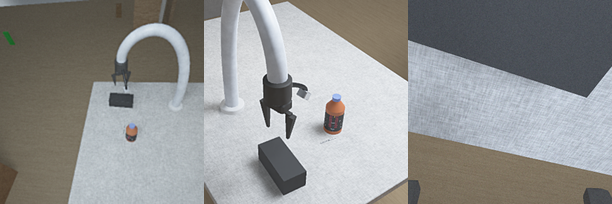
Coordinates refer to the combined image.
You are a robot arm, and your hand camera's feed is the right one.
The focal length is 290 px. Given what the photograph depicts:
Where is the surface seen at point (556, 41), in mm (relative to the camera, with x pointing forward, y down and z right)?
(198, -42, 32)

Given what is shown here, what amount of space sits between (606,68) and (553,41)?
0.153ft

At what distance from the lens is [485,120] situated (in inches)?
13.70

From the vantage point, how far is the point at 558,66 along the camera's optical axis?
0.697 feet

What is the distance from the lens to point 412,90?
0.315m

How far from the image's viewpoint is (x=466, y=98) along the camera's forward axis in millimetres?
323

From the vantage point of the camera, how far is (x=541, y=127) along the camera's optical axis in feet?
1.168

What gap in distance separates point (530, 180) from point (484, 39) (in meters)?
1.795

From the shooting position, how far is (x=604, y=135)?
1.200ft

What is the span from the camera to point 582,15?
0.609 ft

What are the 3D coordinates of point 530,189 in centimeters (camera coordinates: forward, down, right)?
(196.5, 60.0, 14.1)

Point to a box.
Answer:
(523,34)

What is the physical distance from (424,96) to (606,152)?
0.815ft

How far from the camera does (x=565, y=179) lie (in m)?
1.876

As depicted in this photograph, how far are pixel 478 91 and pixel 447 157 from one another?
148.9 centimetres
